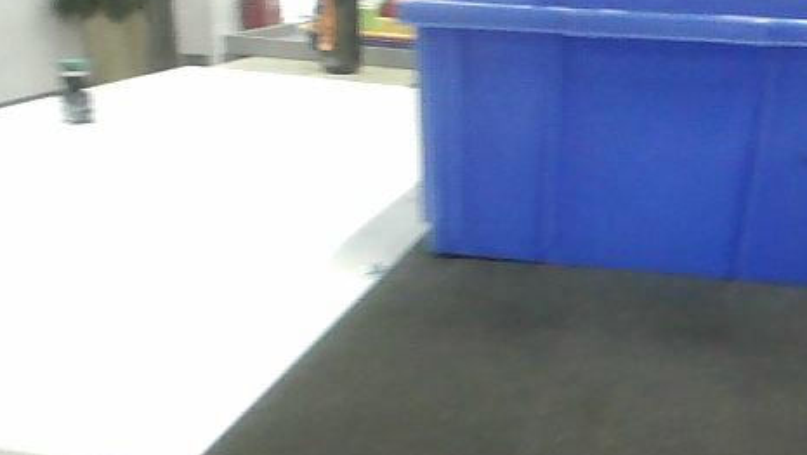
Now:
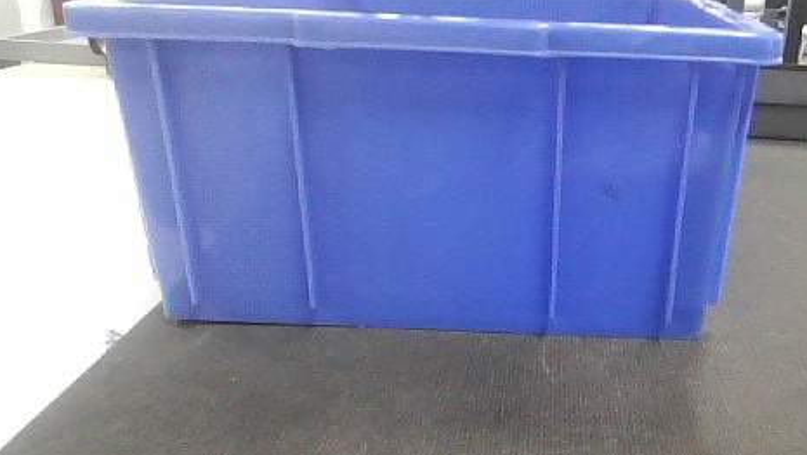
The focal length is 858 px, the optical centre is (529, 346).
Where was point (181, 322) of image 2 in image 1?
[440, 254]
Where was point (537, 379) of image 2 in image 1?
[730, 310]
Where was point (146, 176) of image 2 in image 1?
[434, 136]
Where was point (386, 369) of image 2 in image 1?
[606, 295]
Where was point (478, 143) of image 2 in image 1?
[695, 117]
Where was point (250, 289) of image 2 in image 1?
[498, 229]
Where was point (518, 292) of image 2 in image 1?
[713, 243]
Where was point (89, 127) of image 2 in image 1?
[319, 108]
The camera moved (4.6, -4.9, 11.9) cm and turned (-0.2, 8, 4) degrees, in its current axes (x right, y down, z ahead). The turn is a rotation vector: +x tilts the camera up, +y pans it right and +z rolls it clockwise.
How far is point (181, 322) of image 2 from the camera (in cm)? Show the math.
Match in image 1: (440, 254)
Lens distortion: small
Without the rotation = (440, 254) rotated by (0.2, -8, -4) degrees = (310, 259)
Shift in x = 310 - 181 = 129 px
Pixels from centre = 310 - 529 = -219 px
Depth = (focal length × move right - pixels from centre × move ahead) / shift = (858 × 4.6 - (-219) × 11.9) / 129 = (3946.8 - (-2606.1)) / 129 = 6552.9 / 129 = 50.8 cm
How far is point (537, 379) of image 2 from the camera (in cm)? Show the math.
Match in image 1: (730, 310)
Lens distortion: small
Without the rotation = (730, 310) rotated by (0.2, -8, -4) degrees = (604, 298)
Shift in y = 298 - 379 = -81 px
Pixels from centre = 298 - 346 = -48 px
Depth = (focal length × move down - pixels from centre × move ahead) / shift = (858 × (-4.9) - (-48) × 11.9) / (-81) = (-4204.2 - (-571.2)) / (-81) = -3633 / (-81) = 44.9 cm
